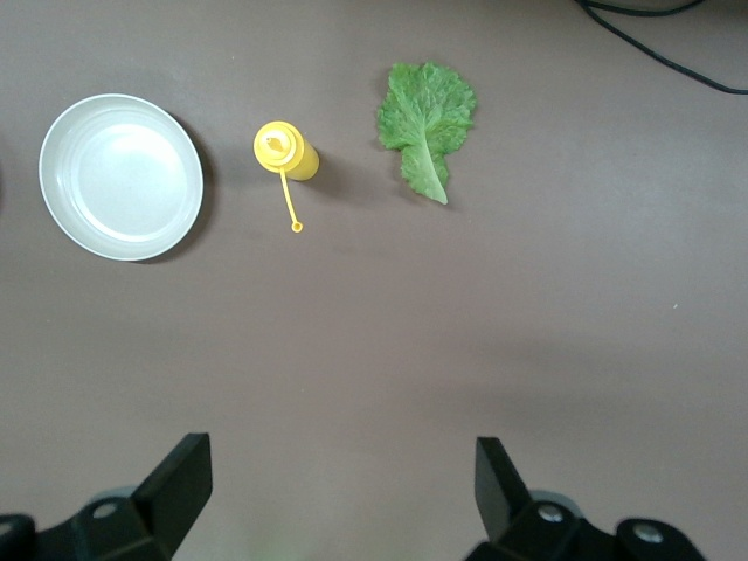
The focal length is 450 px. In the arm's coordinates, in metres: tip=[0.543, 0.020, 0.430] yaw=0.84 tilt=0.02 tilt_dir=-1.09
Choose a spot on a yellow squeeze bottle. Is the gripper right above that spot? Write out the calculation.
Yellow squeeze bottle: pixel (284, 152)
Spot straight below the gripper: (367, 283)
Offset right in the image ≈ -0.072 m
Offset up in the image ≈ 0.145 m
Image right, in the arm's axes = (cos(yaw), sin(yaw)) = (cos(0.84), sin(0.84)) = (0.667, 0.745)
Image up, in the arm's axes = (-sin(yaw), cos(yaw)) = (-0.745, 0.667)
Move = offset right · image right + offset up · image up = -0.072 · (0.667, 0.745) + 0.145 · (-0.745, 0.667) = (-0.156, 0.043) m
New position = tip + move = (0.543, 0.020) + (-0.156, 0.043) = (0.387, 0.063) m
Distance to move = √((-0.156)² + 0.043²) = 0.162 m
Lined up (within 0.02 m)? 0.162 ≥ 0.02, so no
